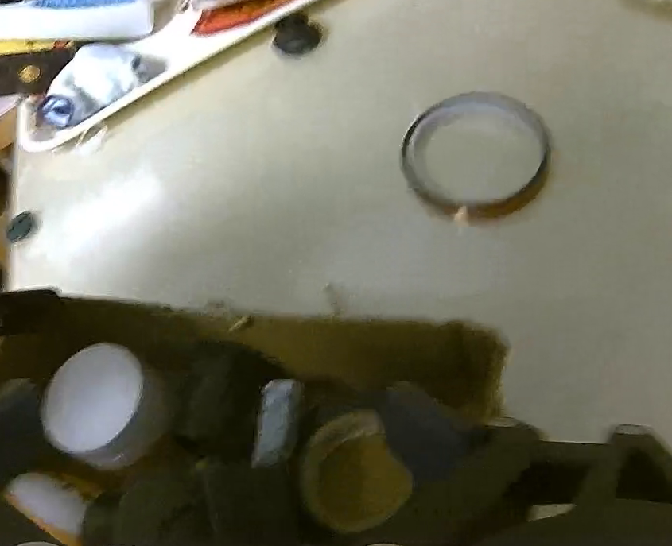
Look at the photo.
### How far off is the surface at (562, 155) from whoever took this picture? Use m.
around 0.322 m

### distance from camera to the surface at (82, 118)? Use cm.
around 45.6 cm

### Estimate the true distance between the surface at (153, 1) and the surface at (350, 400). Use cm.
around 49.7 cm

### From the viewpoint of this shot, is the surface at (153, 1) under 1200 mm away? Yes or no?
yes

